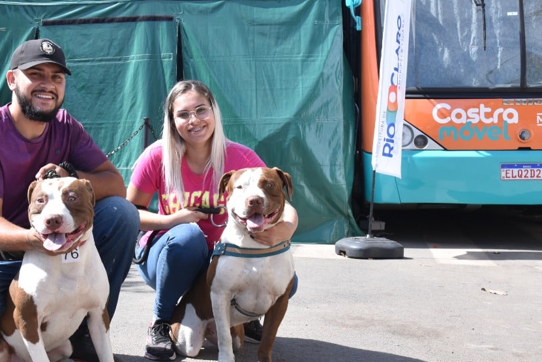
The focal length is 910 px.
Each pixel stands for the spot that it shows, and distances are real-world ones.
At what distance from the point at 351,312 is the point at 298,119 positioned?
12.0 feet

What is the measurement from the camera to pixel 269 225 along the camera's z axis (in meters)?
4.00

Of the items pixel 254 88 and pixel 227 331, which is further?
pixel 254 88

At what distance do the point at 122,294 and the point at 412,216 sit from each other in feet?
21.5

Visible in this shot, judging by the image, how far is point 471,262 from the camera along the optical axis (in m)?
8.27

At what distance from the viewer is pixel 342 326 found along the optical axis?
5.46 m

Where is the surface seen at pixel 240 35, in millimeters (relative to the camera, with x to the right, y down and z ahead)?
(-307, -1494, 9268)

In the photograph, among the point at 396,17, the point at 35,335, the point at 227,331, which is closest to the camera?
the point at 35,335

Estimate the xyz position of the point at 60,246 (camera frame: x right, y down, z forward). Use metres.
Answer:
(-0.77, 0.24, 3.30)

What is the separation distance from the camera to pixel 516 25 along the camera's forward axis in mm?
8542

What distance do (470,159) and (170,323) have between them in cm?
468

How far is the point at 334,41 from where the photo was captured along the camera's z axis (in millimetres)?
9243

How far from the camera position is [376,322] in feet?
18.4

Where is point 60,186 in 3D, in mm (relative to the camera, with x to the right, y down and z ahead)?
(-780, 23, 3343)

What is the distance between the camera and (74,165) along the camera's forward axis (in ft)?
13.7

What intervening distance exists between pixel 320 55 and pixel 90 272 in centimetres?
607

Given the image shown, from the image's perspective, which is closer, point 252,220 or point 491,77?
point 252,220

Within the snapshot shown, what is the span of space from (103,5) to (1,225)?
20.1 ft

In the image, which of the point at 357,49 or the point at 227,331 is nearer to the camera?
the point at 227,331

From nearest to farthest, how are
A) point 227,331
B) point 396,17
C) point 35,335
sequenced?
point 35,335
point 227,331
point 396,17

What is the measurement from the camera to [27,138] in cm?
398

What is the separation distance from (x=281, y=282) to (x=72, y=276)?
103 centimetres

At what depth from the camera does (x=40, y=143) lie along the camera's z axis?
13.1ft
